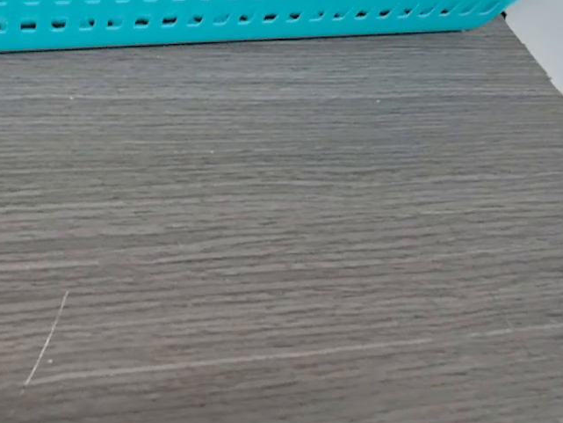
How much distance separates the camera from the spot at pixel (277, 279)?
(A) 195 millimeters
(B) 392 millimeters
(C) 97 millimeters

A

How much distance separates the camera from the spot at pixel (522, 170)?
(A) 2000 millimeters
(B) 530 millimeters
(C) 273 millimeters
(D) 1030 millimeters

C

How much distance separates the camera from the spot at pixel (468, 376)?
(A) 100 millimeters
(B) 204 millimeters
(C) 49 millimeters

B

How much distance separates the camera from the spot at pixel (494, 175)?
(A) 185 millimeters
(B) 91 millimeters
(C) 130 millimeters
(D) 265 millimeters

D

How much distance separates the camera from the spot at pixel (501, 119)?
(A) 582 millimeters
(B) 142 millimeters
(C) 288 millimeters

C

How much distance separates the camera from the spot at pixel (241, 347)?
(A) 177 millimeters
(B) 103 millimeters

A

